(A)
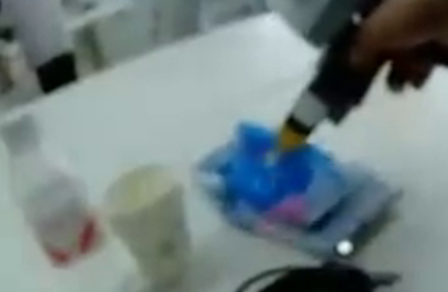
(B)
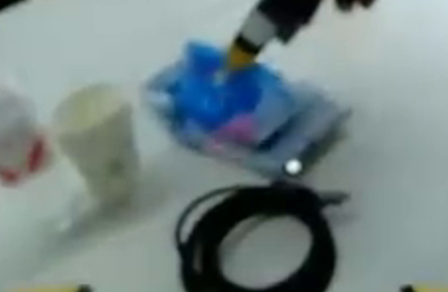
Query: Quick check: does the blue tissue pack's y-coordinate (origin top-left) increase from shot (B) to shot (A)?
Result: Yes
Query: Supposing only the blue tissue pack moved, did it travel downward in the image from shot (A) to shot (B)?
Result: No
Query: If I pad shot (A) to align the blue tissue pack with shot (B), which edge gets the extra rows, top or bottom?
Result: Bottom
